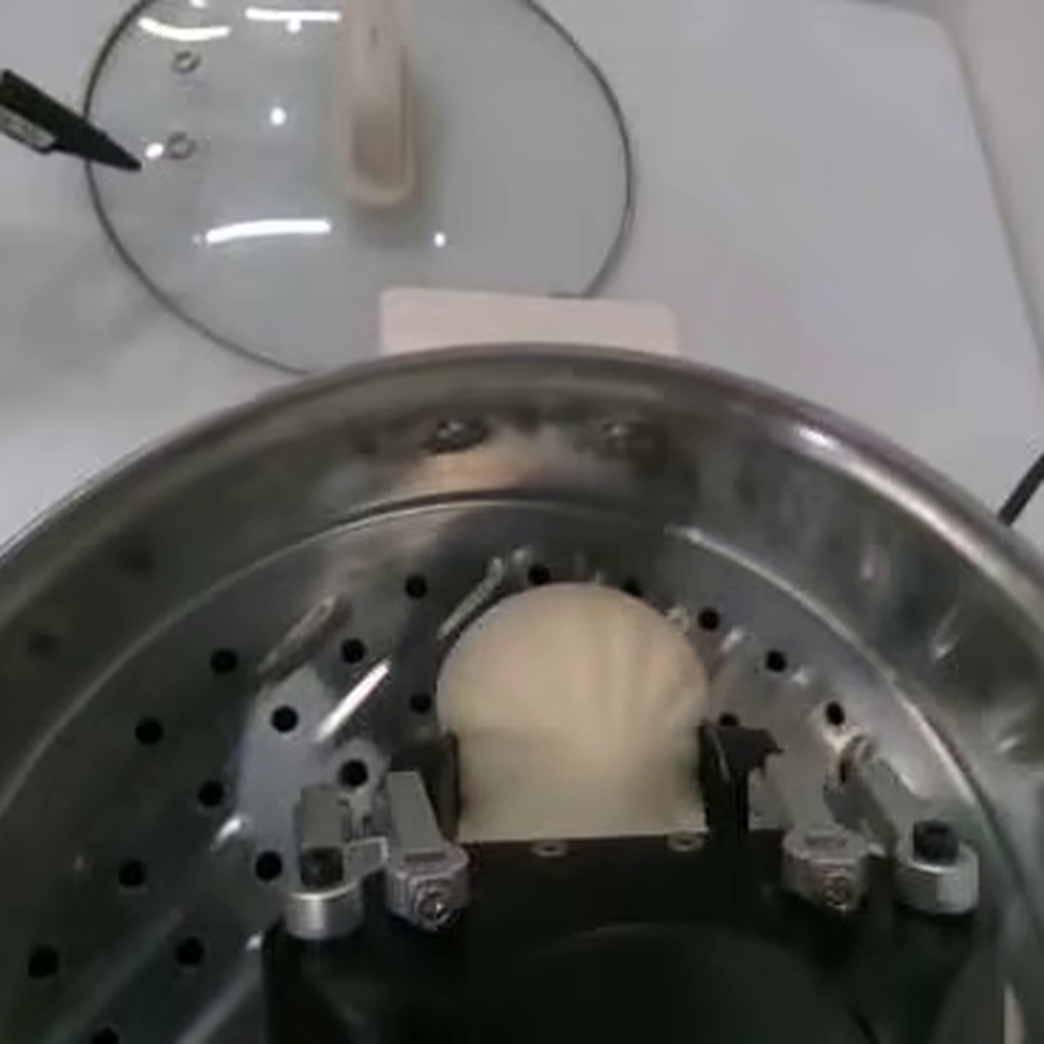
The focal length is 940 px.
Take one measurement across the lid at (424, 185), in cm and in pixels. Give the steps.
Actual span: about 27.5 cm
Edges: (92, 185), (631, 185)
Span in the image = 631 - 92 = 539 px
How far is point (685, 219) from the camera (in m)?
0.52
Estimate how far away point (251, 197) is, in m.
0.46
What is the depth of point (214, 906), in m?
0.23
